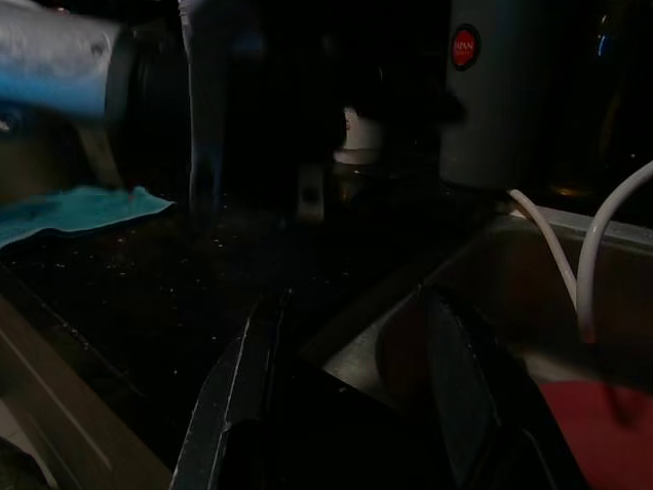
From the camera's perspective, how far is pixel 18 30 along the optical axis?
7.08 inches

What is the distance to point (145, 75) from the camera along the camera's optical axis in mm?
180

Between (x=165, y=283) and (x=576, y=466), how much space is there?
0.30m

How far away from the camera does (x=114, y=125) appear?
0.18 metres

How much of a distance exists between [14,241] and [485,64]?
1.601 feet

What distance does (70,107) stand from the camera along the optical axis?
18.4 centimetres

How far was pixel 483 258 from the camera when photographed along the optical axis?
1.393 feet

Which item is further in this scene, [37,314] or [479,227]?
[479,227]

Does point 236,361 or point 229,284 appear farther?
point 229,284

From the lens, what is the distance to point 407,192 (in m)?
0.51

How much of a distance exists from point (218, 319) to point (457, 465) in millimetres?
220

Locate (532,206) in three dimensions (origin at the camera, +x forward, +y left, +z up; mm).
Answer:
(462, -228, 42)

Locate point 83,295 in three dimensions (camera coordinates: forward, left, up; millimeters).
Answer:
(301, 176, -36)

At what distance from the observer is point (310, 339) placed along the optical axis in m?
0.27

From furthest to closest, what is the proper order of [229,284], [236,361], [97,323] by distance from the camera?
1. [229,284]
2. [97,323]
3. [236,361]

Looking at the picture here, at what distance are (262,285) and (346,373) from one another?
3.77 inches

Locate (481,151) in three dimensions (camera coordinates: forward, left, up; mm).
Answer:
(471, -174, 105)

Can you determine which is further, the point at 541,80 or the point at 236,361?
the point at 541,80

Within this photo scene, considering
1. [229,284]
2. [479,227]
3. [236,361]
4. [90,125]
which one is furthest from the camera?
[479,227]

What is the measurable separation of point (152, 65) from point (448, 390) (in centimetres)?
17.5

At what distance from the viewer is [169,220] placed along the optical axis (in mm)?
436

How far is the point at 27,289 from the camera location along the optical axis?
1.018ft

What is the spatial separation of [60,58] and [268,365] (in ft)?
0.59
